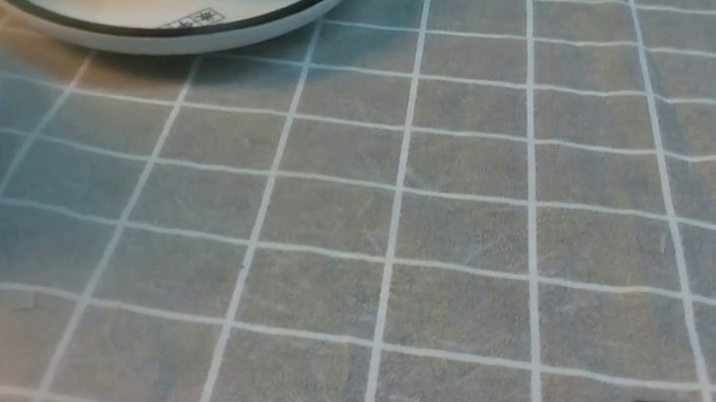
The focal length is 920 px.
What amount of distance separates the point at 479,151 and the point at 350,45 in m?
0.092

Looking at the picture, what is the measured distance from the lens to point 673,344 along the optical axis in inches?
11.93

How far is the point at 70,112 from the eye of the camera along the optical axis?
37.9 cm

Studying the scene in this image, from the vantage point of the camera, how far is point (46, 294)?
0.301 meters

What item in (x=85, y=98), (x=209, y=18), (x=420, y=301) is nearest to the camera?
(x=420, y=301)

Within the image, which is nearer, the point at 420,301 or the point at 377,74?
the point at 420,301

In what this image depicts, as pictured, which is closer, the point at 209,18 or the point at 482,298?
the point at 482,298

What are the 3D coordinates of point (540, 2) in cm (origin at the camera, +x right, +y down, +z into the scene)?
(8.9, -9.7, 46.6)

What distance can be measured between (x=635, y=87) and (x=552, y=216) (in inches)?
3.90

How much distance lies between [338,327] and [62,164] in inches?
5.25

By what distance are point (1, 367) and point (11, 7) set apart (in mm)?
190

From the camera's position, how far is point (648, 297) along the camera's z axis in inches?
12.51

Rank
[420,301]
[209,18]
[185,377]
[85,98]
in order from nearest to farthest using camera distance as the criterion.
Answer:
[185,377]
[420,301]
[85,98]
[209,18]

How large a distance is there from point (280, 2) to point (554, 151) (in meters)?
0.153

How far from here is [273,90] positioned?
0.399 metres

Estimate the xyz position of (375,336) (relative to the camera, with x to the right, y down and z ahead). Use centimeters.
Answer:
(0.6, 4.4, 29.8)

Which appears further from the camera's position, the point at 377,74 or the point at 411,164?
the point at 377,74

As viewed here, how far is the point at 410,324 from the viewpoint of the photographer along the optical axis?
0.302 metres

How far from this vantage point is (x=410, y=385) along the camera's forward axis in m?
0.283

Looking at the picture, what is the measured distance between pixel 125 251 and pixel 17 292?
3.9 cm

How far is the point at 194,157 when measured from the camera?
0.362 meters

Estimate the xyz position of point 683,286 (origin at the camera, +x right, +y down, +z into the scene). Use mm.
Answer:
(110, 29, 323)

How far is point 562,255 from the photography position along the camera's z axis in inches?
13.04
